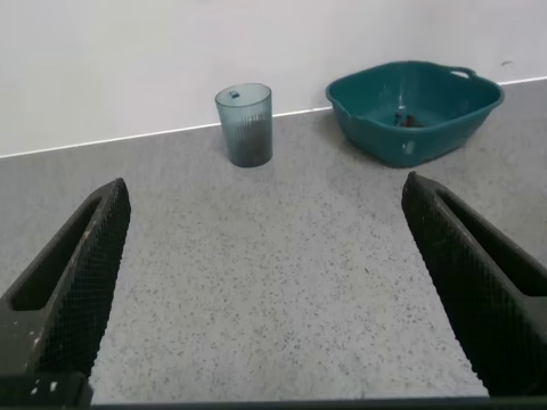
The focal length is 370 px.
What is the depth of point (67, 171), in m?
0.664
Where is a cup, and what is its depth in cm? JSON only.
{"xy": [244, 124], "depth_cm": 53.2}
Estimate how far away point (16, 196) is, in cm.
62.0
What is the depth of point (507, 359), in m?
0.076
